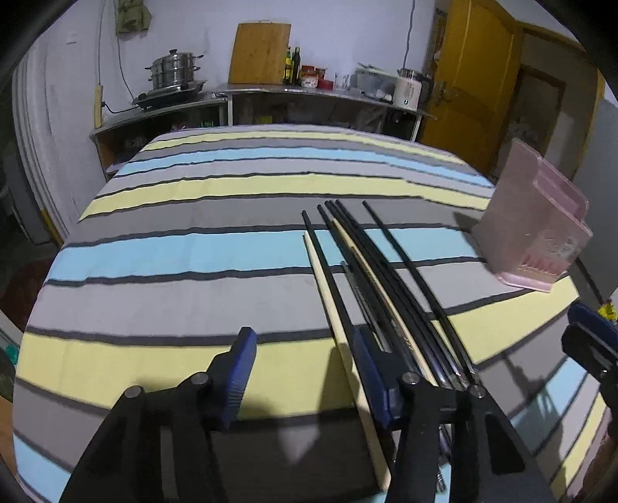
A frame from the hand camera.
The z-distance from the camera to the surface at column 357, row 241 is 8 in.
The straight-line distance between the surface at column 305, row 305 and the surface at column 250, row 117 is 53 in.
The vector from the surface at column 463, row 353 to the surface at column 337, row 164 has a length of 11 in.
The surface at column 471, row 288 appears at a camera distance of 7 in.
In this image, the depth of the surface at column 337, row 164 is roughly 12 in.
